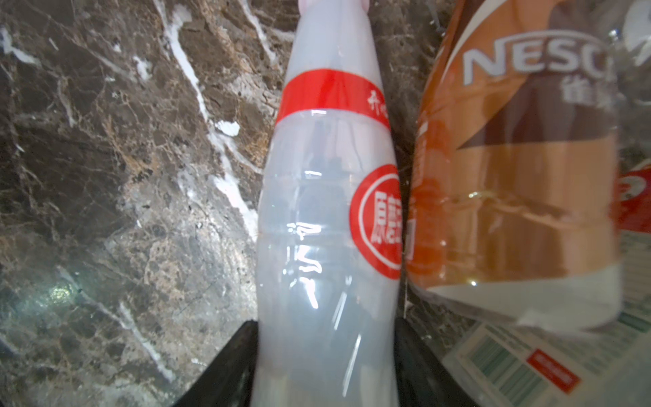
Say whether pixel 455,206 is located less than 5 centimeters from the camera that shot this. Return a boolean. False
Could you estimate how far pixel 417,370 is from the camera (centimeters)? Approximately 6.8 centimeters.
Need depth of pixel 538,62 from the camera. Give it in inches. Approximately 2.5 inches.
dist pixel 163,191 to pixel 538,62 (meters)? Approximately 0.158 meters.
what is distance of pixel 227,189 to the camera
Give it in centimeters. Approximately 11.9 centimeters.
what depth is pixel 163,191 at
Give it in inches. Approximately 4.7 inches.
